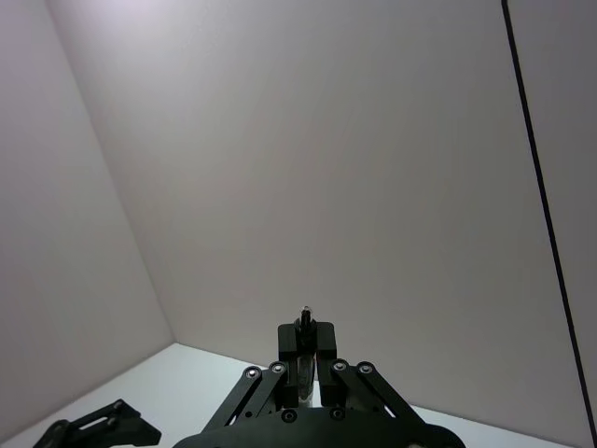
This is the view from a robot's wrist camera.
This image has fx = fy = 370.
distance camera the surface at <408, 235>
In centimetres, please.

44.8 cm

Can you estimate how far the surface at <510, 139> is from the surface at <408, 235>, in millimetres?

156 mm

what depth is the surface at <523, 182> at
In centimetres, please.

34.5 cm

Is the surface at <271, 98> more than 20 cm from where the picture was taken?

yep

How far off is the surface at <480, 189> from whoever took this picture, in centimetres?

37.4 cm

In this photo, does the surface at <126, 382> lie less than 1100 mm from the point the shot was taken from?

yep

